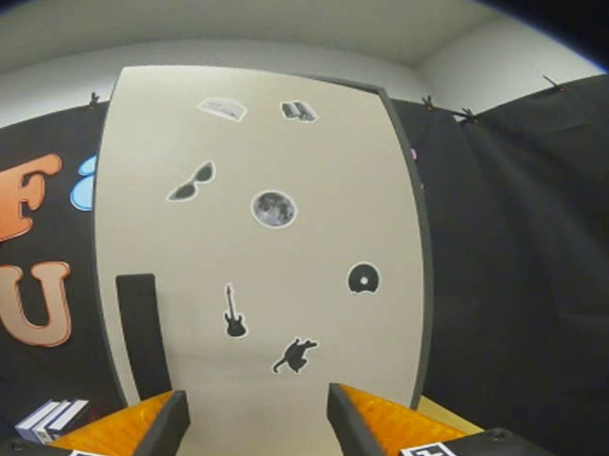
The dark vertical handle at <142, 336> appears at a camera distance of 23.2 centimetres.
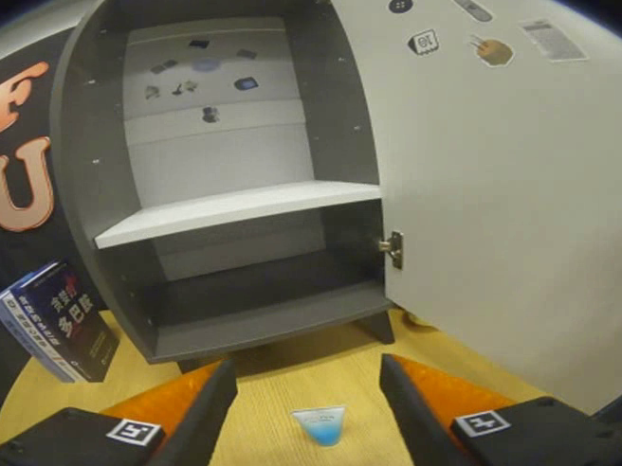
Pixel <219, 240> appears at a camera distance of 66.6 centimetres.
